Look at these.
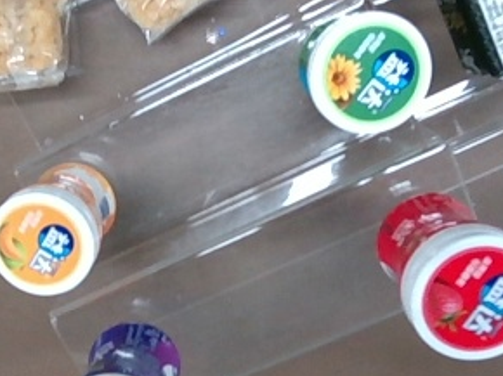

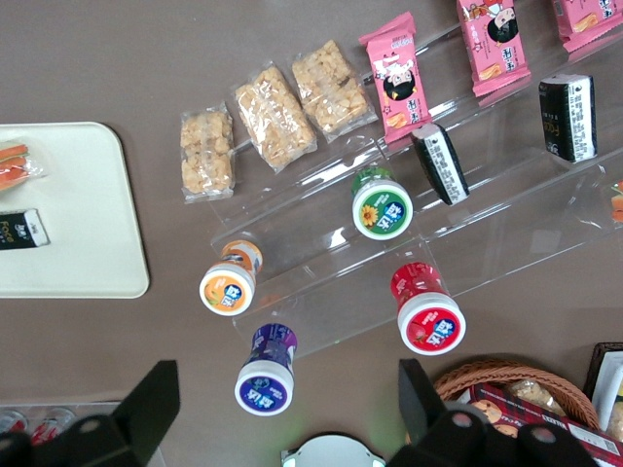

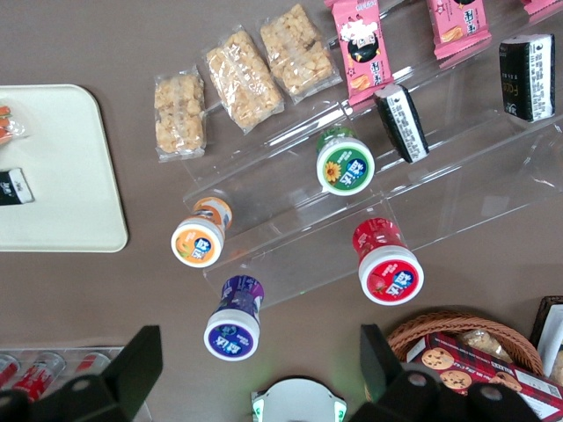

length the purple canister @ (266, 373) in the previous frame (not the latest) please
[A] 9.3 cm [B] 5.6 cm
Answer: A
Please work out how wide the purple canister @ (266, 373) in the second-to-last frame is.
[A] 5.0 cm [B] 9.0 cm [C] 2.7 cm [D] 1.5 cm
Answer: A
